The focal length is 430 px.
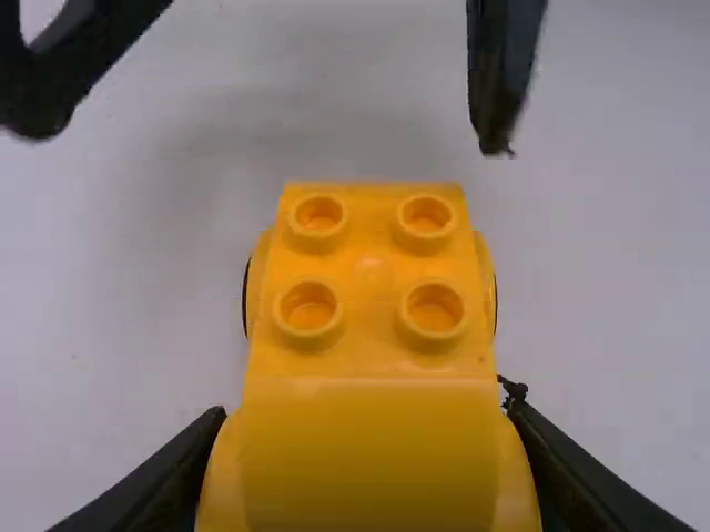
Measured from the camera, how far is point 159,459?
0.065 metres

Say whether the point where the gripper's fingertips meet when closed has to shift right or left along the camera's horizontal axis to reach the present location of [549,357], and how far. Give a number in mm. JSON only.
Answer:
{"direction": "right", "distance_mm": 51}

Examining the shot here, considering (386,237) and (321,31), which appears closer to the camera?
(386,237)

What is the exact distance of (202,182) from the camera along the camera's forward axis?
0.158 meters

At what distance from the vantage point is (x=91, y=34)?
0.086 meters

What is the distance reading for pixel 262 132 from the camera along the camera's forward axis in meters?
0.176

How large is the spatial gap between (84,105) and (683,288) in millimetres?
239

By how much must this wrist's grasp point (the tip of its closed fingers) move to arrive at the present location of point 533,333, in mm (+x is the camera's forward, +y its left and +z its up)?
(29, -48, 16)

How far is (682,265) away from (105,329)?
0.179 m

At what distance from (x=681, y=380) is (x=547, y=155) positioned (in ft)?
0.309

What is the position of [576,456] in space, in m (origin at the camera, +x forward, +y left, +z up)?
(0.066, -0.032, -0.028)

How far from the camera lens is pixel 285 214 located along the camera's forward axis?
71mm

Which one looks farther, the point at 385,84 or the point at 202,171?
the point at 385,84

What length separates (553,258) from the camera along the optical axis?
0.140 meters

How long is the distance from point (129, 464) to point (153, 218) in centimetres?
8.0

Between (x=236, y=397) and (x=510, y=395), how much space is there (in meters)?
0.071

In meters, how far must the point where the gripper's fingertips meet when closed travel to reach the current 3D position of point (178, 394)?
0.052

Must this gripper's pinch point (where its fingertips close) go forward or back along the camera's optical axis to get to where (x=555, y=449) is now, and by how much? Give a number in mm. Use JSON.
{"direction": "back", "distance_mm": 27}

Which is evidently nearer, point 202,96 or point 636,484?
point 636,484

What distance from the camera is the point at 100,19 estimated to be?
0.289ft

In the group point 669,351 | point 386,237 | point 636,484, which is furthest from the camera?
point 669,351

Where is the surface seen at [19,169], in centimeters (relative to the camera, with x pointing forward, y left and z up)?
(16.1, 12.9, 3.8)

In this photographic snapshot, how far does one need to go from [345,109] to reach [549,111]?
0.293ft

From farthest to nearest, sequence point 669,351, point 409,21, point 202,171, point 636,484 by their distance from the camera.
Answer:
point 409,21 → point 202,171 → point 669,351 → point 636,484

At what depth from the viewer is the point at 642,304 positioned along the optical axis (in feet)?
0.427

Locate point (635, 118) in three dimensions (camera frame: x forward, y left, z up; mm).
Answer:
(187, -118, 67)

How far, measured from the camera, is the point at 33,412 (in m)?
0.108
